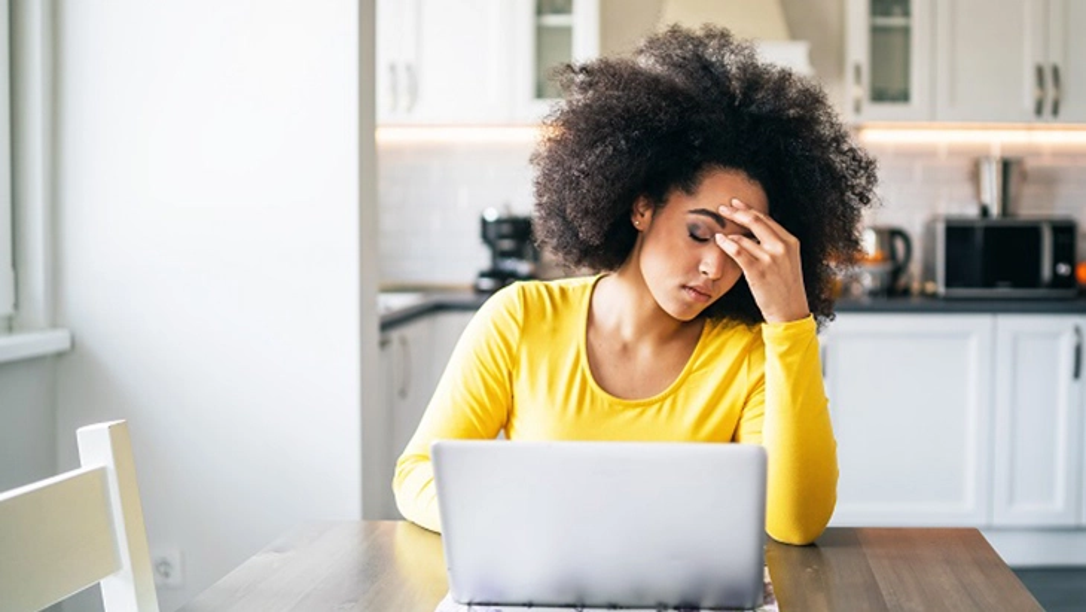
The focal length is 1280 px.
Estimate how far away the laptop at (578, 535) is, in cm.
116.3
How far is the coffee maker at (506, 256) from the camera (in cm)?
456.2
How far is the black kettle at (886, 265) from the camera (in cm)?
451.6
